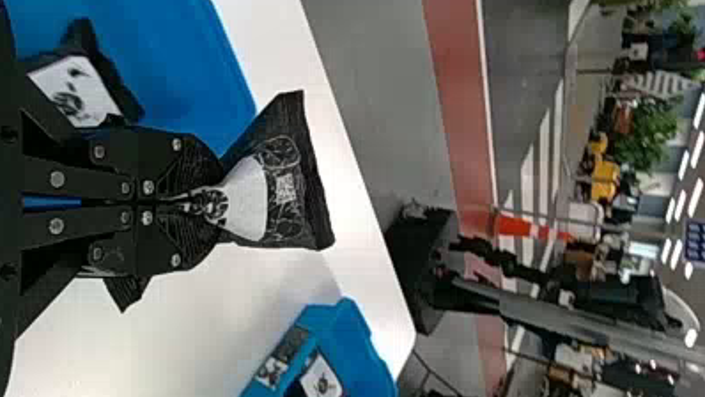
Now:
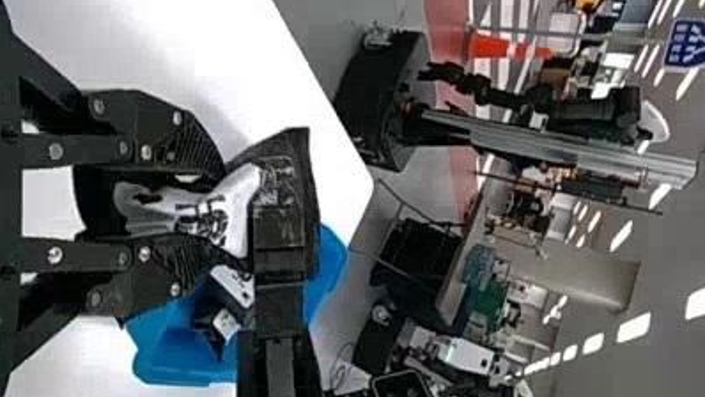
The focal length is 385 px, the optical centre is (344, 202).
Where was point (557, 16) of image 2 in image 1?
[574, 206]
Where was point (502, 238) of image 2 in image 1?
out of view
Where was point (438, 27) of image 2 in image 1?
[466, 206]
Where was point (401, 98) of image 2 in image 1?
[433, 264]
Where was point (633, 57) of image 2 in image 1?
[657, 249]
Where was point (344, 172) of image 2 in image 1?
[394, 320]
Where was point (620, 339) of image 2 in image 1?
out of view
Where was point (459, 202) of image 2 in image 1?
[488, 381]
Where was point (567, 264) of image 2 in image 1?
out of view
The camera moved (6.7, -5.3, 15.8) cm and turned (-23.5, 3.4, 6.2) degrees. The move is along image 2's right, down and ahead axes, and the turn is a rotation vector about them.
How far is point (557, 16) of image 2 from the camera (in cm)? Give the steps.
Match in image 1: (574, 206)
Lens distortion: small
With the camera's turn undone = (574, 206) rotated by (23.5, -3.4, -6.2) degrees = (555, 16)
Shift in x = 555 − 557 = -2 px, too small to triangulate
Estimated depth ≈ 730.8 cm
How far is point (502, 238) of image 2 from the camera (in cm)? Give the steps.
Match in image 1: out of view, so can't triangulate
Estimated depth ≈ 701.8 cm
